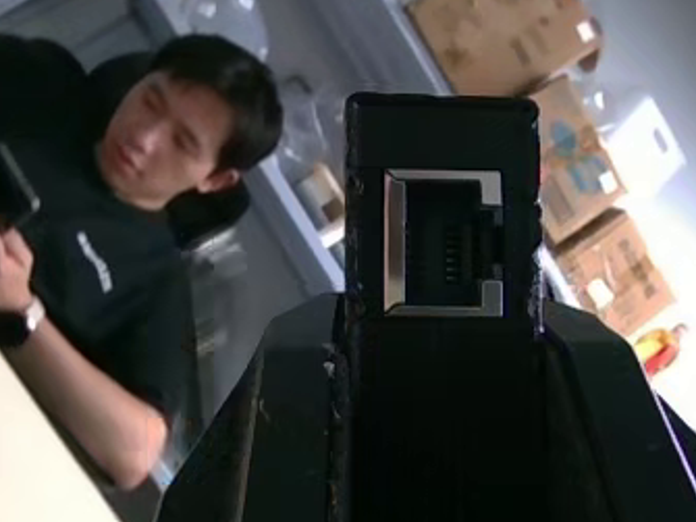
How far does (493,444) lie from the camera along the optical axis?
0.081m

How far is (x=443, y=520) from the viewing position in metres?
0.079

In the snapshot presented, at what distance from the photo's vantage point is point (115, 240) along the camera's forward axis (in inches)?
43.65

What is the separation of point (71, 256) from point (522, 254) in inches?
41.39

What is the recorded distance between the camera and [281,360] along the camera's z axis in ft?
0.268

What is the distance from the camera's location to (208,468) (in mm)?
70

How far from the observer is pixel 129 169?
3.612ft

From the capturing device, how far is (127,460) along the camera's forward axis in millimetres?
993

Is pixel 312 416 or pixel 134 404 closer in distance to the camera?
pixel 312 416

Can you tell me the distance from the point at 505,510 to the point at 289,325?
29 millimetres

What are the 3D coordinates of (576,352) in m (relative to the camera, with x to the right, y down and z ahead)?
(0.023, 0.009, 0.082)

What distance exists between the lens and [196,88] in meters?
1.076

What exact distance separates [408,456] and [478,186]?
2.9 cm

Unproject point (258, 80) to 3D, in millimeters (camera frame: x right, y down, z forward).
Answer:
(-121, -246, 1117)

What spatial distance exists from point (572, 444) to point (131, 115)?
1085 mm

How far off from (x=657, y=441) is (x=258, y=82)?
3.571 feet

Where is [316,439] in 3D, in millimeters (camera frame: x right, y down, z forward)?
(-3, 15, 70)

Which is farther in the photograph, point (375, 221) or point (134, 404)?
point (134, 404)

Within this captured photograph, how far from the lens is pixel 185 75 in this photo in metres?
1.078

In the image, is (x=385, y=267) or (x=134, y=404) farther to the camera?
(x=134, y=404)

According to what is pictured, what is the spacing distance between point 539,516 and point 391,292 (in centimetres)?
2.6
